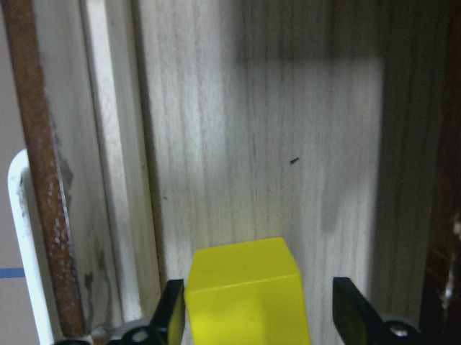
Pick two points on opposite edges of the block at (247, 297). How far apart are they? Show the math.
Real size ≈ 4.8 cm
Edges: (187, 306), (302, 289)
Size in pixels = sqrt((302 - 187)^2 + (306 - 289)^2) = 116 px
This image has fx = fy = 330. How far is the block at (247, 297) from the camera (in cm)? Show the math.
Depth = focal length * real size / size in pixels = 330 * 4.8 / 116 = 13.7 cm
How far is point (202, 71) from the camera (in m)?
0.165
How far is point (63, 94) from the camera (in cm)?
10.7
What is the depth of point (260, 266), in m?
0.149
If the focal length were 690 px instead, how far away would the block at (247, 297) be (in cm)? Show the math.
Depth = focal length * real size / size in pixels = 690 * 4.8 / 116 = 28.6 cm
